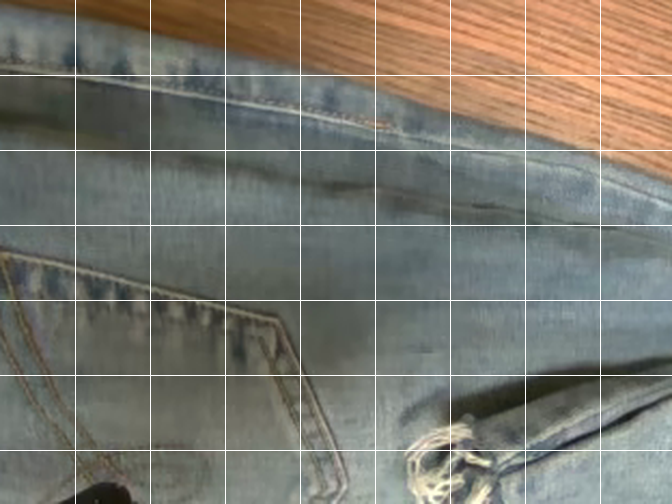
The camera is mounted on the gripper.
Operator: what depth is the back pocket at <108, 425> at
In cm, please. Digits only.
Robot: 25.5
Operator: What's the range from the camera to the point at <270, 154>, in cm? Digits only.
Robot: 24.1
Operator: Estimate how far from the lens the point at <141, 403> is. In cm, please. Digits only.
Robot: 25.4
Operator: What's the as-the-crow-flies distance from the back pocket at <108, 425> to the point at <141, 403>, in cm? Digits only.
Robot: 1.3
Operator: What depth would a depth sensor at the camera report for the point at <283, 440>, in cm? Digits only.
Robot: 25.7
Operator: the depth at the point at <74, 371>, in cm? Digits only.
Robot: 25.1
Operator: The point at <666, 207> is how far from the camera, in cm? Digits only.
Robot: 24.2
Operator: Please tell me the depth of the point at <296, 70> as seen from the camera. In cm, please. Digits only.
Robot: 23.6
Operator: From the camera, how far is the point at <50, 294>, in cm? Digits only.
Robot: 24.6
